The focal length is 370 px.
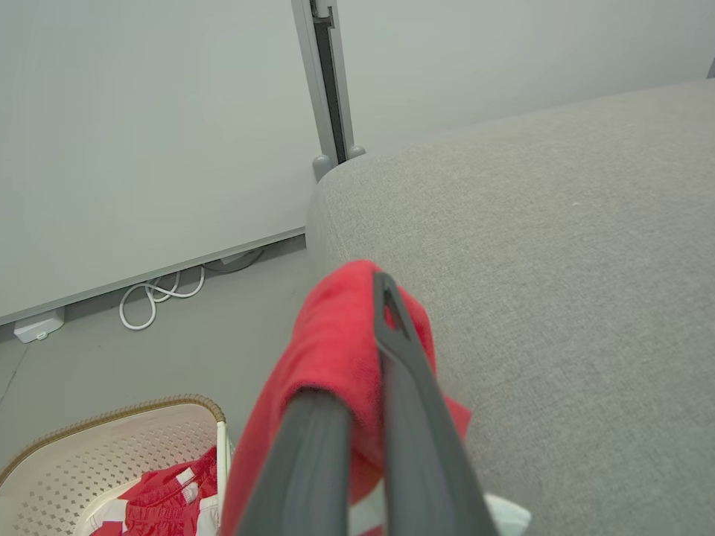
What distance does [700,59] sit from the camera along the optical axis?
2.879 ft

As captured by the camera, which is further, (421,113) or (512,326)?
(421,113)

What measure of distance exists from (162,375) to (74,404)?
16.6 cm

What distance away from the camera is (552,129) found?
45.0 cm

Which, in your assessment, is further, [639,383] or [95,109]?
[95,109]

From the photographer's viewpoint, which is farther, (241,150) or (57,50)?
(241,150)

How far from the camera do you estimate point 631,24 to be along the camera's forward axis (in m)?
0.768

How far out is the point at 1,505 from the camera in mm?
419

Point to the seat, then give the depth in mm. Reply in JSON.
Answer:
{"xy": [605, 261], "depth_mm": 269}

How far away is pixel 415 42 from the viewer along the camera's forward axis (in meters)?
0.686

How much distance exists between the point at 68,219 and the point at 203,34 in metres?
0.434

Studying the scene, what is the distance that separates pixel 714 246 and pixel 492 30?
0.642 meters

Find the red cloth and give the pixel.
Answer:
[337,336]

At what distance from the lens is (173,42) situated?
1.916 feet

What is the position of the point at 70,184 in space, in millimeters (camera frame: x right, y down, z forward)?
(-525, -152, 664)

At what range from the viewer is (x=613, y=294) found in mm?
247

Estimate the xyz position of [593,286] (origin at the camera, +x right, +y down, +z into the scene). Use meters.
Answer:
(0.172, 0.013, 0.255)

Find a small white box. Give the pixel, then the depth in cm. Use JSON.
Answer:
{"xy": [36, 326], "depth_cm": 81.6}

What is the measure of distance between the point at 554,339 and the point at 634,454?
7.4cm

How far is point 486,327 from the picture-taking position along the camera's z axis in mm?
250
